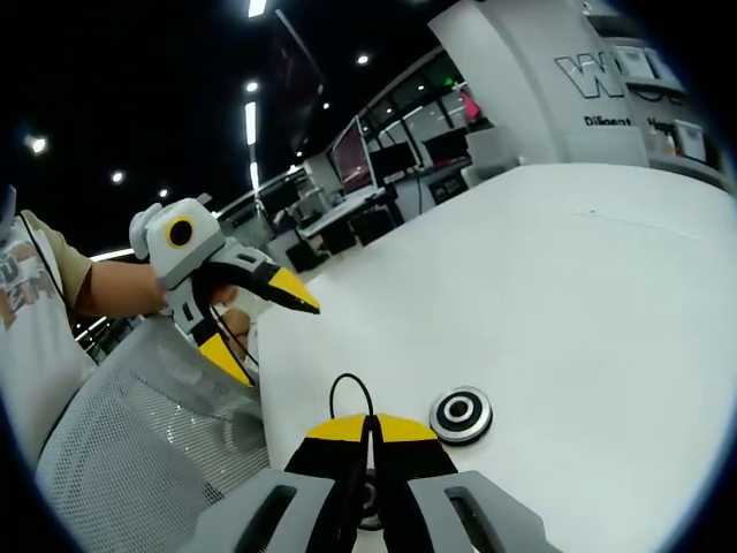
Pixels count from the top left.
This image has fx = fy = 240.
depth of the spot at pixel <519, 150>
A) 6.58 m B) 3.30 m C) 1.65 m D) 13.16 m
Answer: C
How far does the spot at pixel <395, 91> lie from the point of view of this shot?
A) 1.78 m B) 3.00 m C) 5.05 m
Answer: B
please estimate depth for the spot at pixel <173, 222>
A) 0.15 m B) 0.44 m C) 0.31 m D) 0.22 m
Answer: A
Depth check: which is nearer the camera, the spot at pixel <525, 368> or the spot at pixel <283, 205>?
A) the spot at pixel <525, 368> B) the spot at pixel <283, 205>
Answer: A
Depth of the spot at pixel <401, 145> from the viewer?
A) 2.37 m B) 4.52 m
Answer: A
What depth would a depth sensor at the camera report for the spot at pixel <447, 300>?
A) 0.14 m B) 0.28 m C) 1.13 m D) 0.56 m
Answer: B
